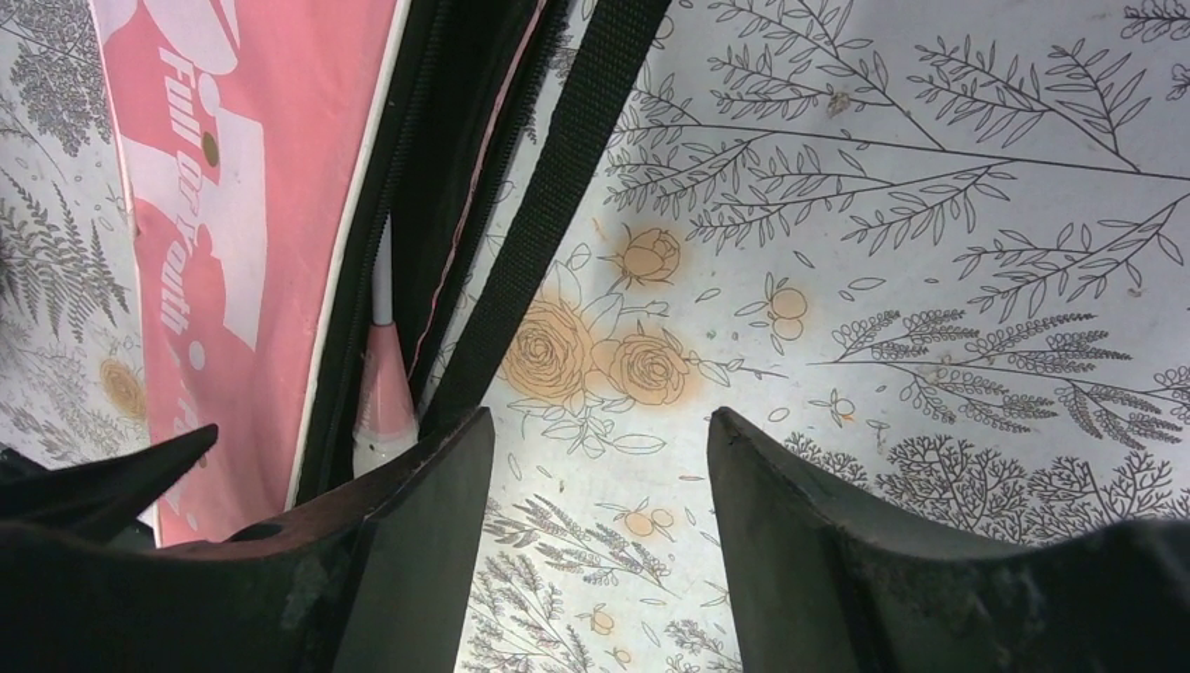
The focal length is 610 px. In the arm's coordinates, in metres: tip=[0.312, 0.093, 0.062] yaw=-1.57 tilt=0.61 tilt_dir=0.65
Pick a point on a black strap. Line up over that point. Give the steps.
Black strap: at (588, 94)
Spot straight below the gripper: (670, 334)
Error right in the picture ≈ -0.027 m
Error up in the picture ≈ 0.074 m
Picture right, in the arm's axes = (cos(yaw), sin(yaw)) = (cos(-1.57), sin(-1.57)) = (0.001, -1.000)
Picture up, in the arm's axes = (-sin(yaw), cos(yaw)) = (1.000, 0.001)
Move = error right × picture right + error up × picture up = -0.027 × (0.001, -1.000) + 0.074 × (1.000, 0.001) = (0.074, 0.027) m
Goal = tip + move = (0.312, 0.093) + (0.074, 0.027) = (0.386, 0.120) m
Length of the move = √(0.074² + 0.027²) = 0.079 m
Lined up before moving (within 0.02 m)? 0.079 ≥ 0.02, so no
